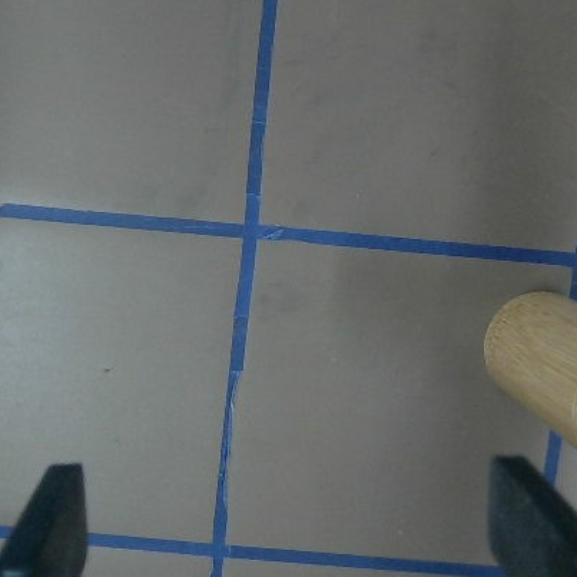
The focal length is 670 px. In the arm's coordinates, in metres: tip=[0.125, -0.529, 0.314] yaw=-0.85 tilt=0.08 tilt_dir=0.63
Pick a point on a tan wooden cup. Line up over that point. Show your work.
Tan wooden cup: pixel (547, 341)
Spot straight below the gripper: (249, 300)
Gap right in the picture ≈ 0.178 m
Gap up in the picture ≈ -0.018 m
Picture right, in the arm's axes = (cos(yaw), sin(yaw)) = (cos(-0.85), sin(-0.85)) = (0.660, -0.751)
Picture up, in the arm's axes = (-sin(yaw), cos(yaw)) = (0.751, 0.660)
Move = gap right * picture right + gap up * picture up = 0.178 * (0.660, -0.751) + (-0.018) * (0.751, 0.660) = (0.104, -0.146) m
Target = tip + move = (0.125, -0.529) + (0.104, -0.146) = (0.229, -0.675) m
Distance to move = sqrt(0.104^2 + (-0.146)^2) = 0.179 m
Lined up to begin with (within 0.02 m)? 0.179 >= 0.02, so no
